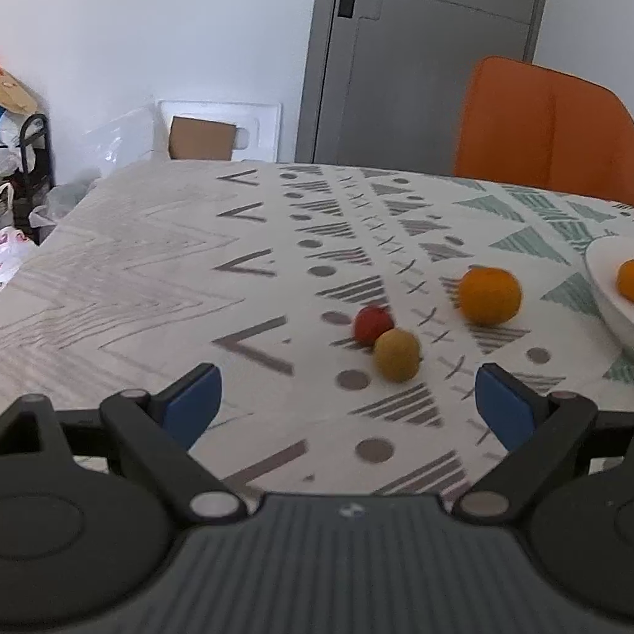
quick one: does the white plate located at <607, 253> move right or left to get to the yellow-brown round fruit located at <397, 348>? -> left
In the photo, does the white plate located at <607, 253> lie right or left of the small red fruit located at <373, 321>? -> right
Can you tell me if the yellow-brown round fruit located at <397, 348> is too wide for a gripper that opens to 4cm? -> Nope
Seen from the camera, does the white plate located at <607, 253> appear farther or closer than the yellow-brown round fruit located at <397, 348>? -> farther
